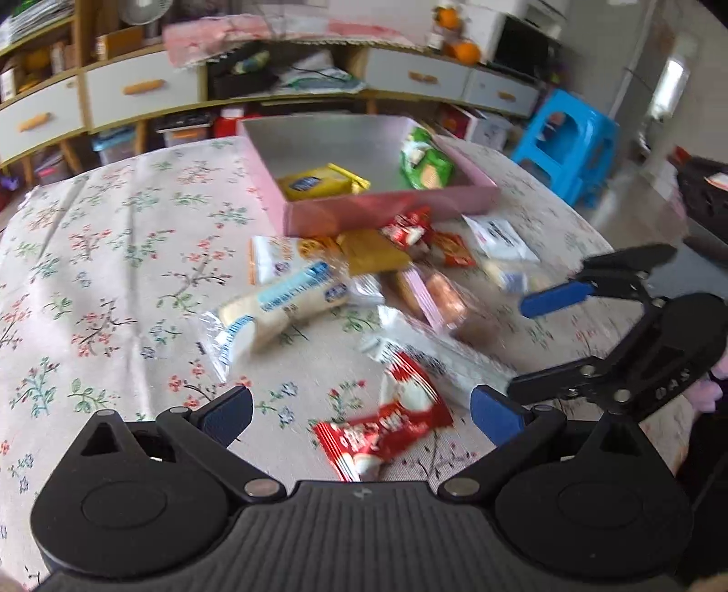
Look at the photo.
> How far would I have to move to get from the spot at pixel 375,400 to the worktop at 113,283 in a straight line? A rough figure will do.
23 cm
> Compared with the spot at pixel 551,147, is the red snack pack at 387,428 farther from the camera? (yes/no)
no
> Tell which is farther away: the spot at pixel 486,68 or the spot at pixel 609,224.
the spot at pixel 609,224
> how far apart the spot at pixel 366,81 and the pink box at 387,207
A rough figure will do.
99 cm
